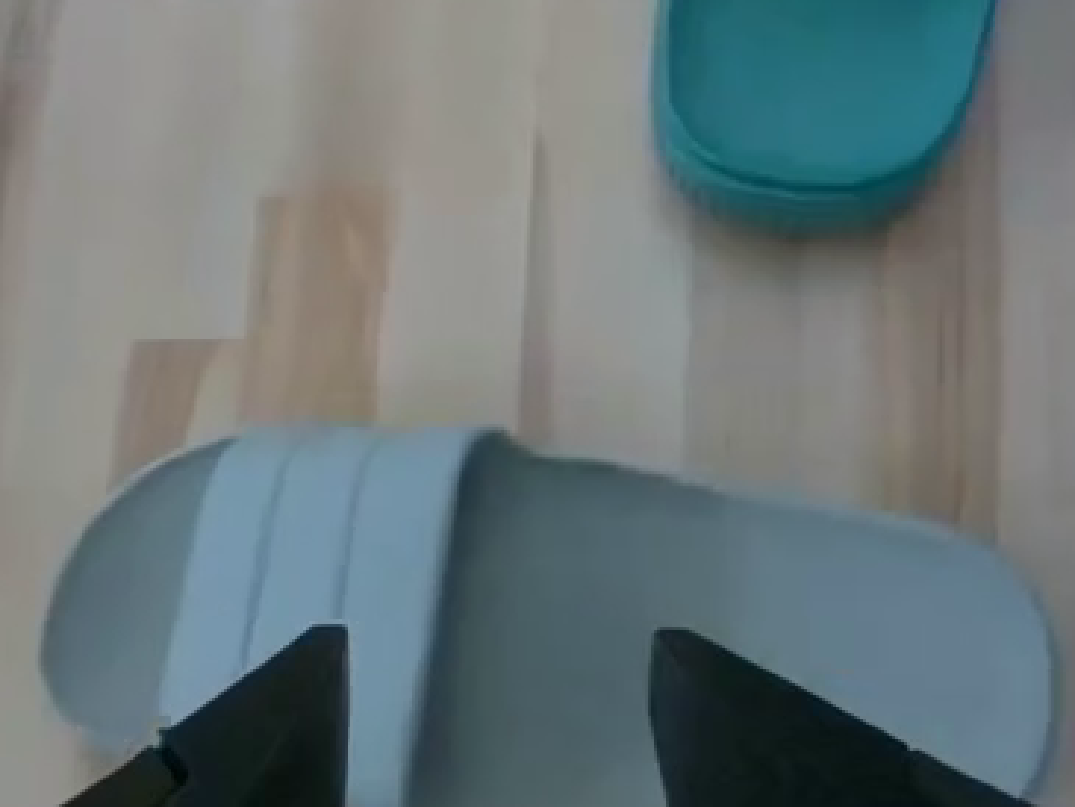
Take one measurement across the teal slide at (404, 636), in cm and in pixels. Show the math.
Physical size ≈ 26.8 cm
Opposite edges: (45, 636), (1047, 636)
Apparent size = 1047 − 45 = 1002 px
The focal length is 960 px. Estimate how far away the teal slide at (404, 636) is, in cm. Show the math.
Distance = focal length × physical size ÷ apparent size = 960 × 26.8 ÷ 1002 = 25.7 cm
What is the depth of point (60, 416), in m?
0.320
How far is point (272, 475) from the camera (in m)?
0.245
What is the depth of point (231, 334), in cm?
30.8
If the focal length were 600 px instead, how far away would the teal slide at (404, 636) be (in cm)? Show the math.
Distance = focal length × physical size ÷ apparent size = 600 × 26.8 ÷ 1002 = 16.0 cm
